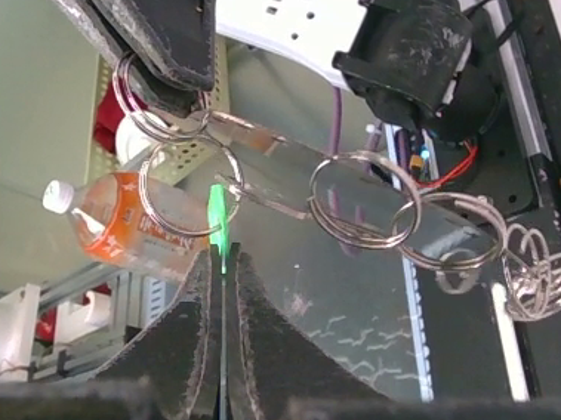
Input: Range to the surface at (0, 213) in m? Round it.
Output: 1.69 meters
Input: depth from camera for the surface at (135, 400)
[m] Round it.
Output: 0.03 meters
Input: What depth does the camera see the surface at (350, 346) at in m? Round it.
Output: 0.55 meters
